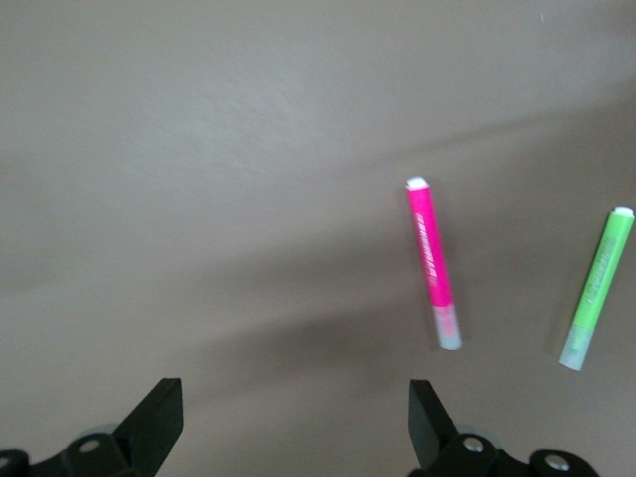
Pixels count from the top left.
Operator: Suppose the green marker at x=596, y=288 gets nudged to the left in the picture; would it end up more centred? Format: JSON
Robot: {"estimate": "yes"}
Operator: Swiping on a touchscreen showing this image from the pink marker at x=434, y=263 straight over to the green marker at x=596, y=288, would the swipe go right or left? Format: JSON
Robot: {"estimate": "right"}
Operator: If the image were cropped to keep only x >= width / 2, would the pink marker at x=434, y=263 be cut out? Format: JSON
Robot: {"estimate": "no"}
